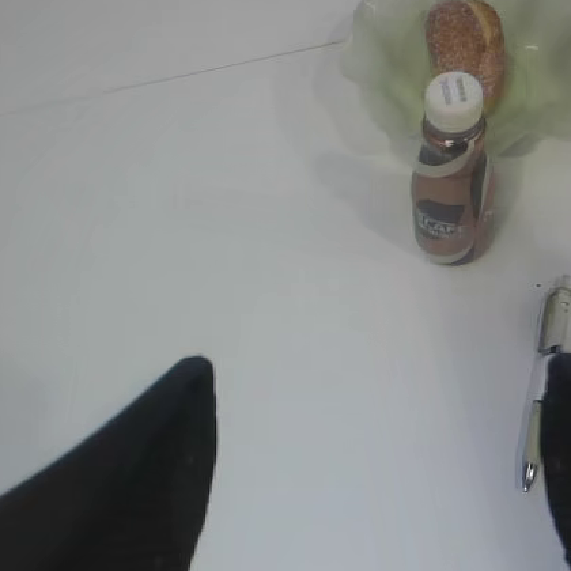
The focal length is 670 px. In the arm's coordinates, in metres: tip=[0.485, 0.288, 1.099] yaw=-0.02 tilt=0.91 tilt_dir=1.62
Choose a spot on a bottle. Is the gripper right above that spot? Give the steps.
Bottle: pixel (453, 184)
Going straight down, the gripper lands at: (417, 560)
Gap right in the picture ≈ 0.030 m
Gap up in the picture ≈ 0.196 m
Picture right, in the arm's axes = (cos(yaw), sin(yaw)) = (cos(-0.02), sin(-0.02)) = (1.000, -0.020)
Picture up, in the arm's axes = (-sin(yaw), cos(yaw)) = (0.020, 1.000)
Move = gap right × picture right + gap up × picture up = 0.030 × (1.000, -0.020) + 0.196 × (0.020, 1.000) = (0.034, 0.195) m
Goal = tip + move = (0.485, 0.288) + (0.034, 0.195) = (0.519, 0.483) m
Length of the move = √(0.034² + 0.195²) = 0.198 m
Lined up (within 0.02 m)? 0.198 ≥ 0.02, so no
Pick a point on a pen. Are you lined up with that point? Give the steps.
Pen: pixel (556, 306)
Going straight down, the gripper lands at: (417, 560)
Gap right in the picture ≈ 0.100 m
Gap up in the picture ≈ 0.155 m
Picture right, in the arm's axes = (cos(yaw), sin(yaw)) = (cos(-0.02), sin(-0.02)) = (1.000, -0.020)
Picture up, in the arm's axes = (-sin(yaw), cos(yaw)) = (0.020, 1.000)
Move = gap right × picture right + gap up × picture up = 0.100 × (1.000, -0.020) + 0.155 × (0.020, 1.000) = (0.103, 0.153) m
Goal = tip + move = (0.485, 0.288) + (0.103, 0.153) = (0.588, 0.441) m
Length of the move = √(0.103² + 0.153²) = 0.184 m
Lined up (within 0.02 m)? 0.184 ≥ 0.02, so no
